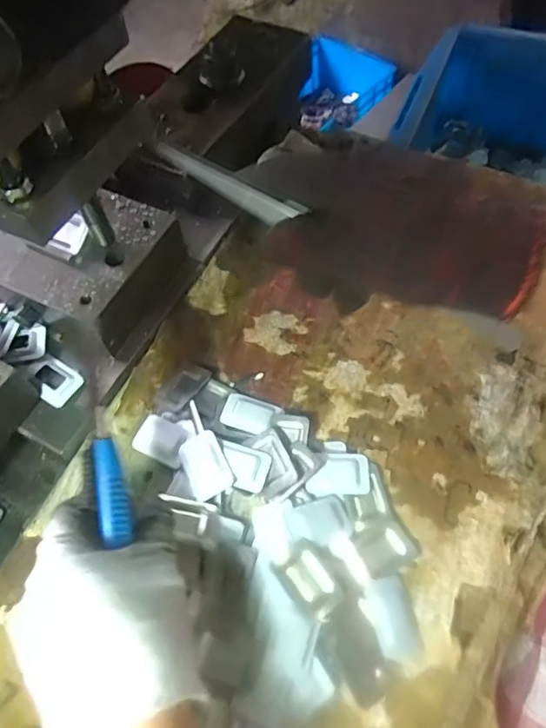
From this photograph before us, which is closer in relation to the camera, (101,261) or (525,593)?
(525,593)

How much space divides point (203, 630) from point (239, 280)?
0.815 ft

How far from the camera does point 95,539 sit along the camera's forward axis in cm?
26.0

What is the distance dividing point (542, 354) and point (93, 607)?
33.7cm

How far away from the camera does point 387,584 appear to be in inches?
11.98

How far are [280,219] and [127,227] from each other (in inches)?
4.56

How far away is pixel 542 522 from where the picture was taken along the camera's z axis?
311mm

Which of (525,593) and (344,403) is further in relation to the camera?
(344,403)

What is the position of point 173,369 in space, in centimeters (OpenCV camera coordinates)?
(-7.1, 0.4, 37.6)

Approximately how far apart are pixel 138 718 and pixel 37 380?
22.3 cm

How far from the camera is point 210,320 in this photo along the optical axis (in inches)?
15.73

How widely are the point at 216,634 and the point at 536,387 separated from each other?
0.267m

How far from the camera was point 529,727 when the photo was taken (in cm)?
22.2

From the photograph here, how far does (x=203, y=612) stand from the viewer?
0.951 ft

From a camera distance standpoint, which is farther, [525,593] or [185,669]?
[525,593]

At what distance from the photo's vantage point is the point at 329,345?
0.387 m

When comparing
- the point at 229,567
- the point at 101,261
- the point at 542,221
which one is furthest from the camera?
the point at 101,261

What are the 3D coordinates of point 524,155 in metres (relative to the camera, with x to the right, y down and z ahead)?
(0.372, -0.309, 0.782)

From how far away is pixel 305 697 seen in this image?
0.273 meters

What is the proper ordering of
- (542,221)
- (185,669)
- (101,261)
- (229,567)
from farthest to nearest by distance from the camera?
(101,261), (229,567), (542,221), (185,669)

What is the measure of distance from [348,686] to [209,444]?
0.156 meters

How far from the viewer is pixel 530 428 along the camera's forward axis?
0.357 m

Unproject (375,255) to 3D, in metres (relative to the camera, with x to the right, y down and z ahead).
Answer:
(0.053, -0.056, 0.275)
